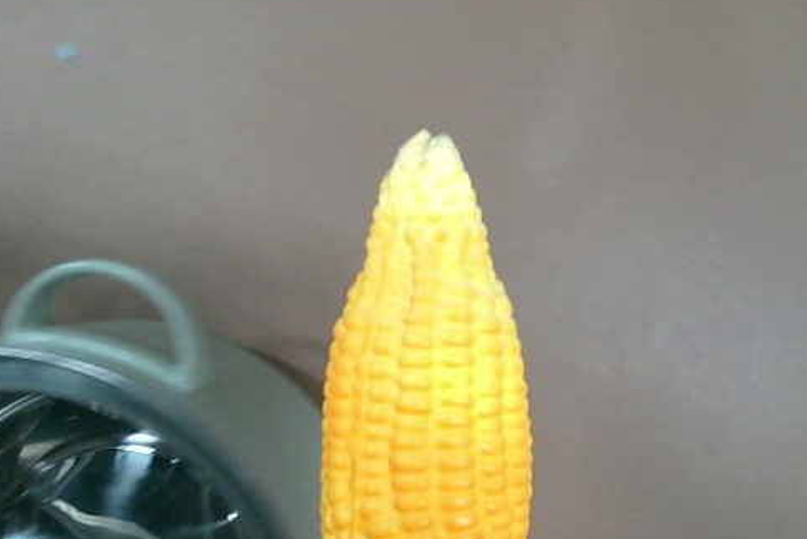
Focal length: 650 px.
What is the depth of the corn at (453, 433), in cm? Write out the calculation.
Real size ~ 4.3 cm
Opposite edges: (324, 433), (529, 433)
Size in the image = 529 - 324 = 205 px
Distance = focal length * real size / size in the image = 650 * 4.3 / 205 = 13.6 cm
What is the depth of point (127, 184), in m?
0.35
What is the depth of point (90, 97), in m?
0.35
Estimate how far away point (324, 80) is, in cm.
34.9
